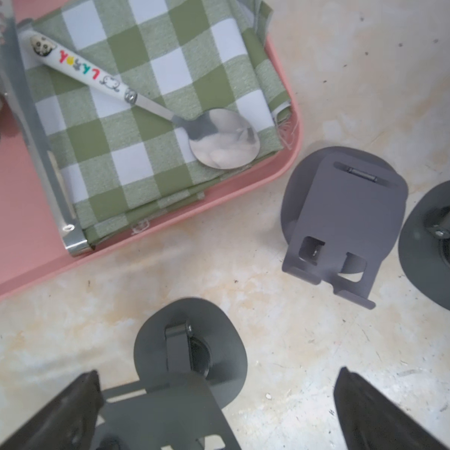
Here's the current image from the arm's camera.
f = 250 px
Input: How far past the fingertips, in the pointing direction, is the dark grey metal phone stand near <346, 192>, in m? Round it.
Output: about 0.09 m
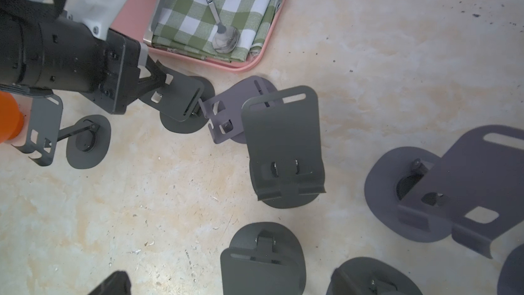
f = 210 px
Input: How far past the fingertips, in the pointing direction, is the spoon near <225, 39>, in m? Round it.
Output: about 0.25 m
